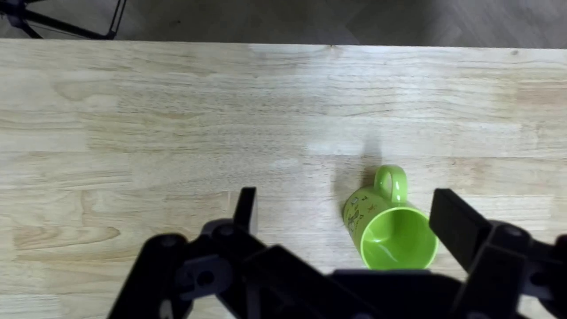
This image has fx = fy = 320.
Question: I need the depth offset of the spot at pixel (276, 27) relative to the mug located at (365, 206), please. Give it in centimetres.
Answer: Approx. 66 cm

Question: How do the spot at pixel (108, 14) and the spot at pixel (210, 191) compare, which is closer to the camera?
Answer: The spot at pixel (210, 191)

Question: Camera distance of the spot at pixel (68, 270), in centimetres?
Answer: Approx. 45 cm

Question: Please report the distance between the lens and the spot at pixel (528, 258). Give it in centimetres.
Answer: Approx. 10 cm

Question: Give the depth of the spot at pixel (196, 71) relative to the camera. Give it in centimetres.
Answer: Approx. 40 cm

